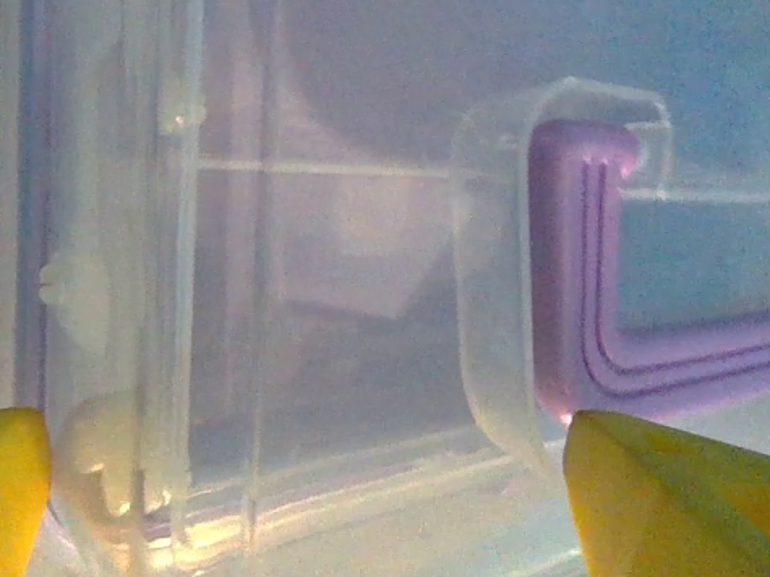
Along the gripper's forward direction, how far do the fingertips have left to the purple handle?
6 inches
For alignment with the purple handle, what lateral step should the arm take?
Right: 6 inches
